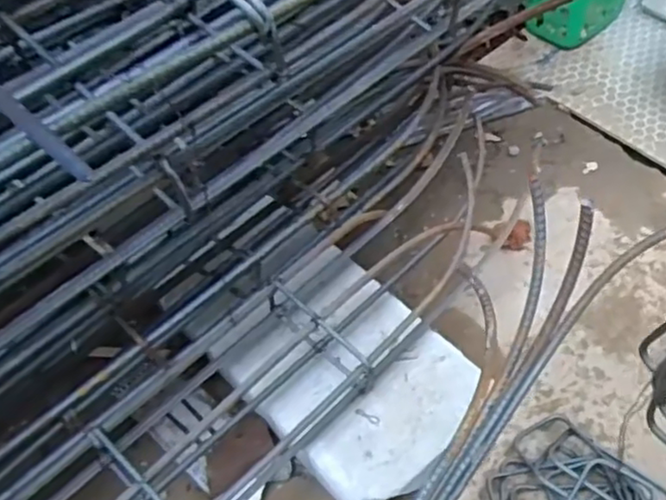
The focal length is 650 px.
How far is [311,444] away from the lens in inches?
25.62

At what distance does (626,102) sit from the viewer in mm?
1015

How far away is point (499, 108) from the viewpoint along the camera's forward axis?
1.037 metres

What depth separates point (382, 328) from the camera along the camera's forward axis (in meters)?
0.726

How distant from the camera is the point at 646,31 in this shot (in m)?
1.096

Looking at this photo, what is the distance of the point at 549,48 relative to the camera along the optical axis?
1.116 meters

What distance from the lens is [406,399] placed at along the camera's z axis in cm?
66.6

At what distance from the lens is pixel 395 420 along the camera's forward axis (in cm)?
65.3

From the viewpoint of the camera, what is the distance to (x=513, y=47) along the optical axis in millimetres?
1131
